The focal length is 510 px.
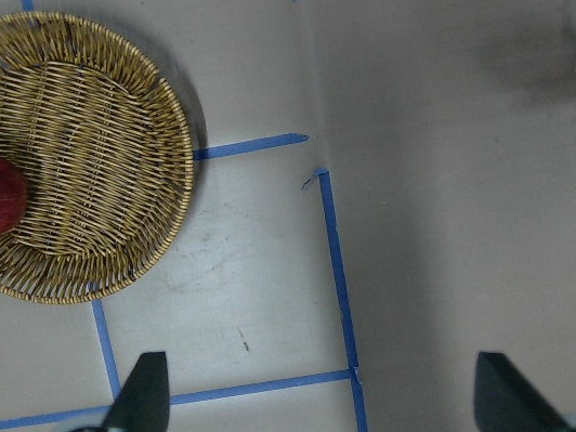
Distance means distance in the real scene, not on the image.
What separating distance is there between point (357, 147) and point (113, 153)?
0.222 meters

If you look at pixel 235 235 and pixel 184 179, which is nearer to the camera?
pixel 184 179

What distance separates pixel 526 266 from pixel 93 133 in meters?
0.421

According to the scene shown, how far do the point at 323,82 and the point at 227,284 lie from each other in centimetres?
20.8

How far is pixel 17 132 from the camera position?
449 millimetres

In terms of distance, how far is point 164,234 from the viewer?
1.448 feet

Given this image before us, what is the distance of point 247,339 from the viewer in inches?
19.57

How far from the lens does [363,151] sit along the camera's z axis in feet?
1.516

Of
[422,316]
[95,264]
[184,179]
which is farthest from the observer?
[422,316]

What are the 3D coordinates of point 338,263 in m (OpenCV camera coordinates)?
(0.048, 0.045, 0.483)

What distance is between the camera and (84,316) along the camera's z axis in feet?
1.613

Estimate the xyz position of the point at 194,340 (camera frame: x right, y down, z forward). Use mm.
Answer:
(-92, 122, 497)

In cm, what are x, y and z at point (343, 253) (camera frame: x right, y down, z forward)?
(5.3, 3.6, 48.1)

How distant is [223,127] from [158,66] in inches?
3.09

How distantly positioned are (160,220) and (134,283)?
0.255 ft

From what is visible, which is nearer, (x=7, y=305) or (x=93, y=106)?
(x=93, y=106)

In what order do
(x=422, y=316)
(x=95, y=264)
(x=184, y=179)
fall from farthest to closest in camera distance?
(x=422, y=316) → (x=95, y=264) → (x=184, y=179)

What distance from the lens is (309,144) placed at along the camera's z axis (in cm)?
46.1

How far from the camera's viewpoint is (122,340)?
49.6 cm

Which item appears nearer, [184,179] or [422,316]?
[184,179]

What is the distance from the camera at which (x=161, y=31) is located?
44.0 centimetres

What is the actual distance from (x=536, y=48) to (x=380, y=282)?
25.1 centimetres

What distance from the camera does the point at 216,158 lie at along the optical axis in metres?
0.462
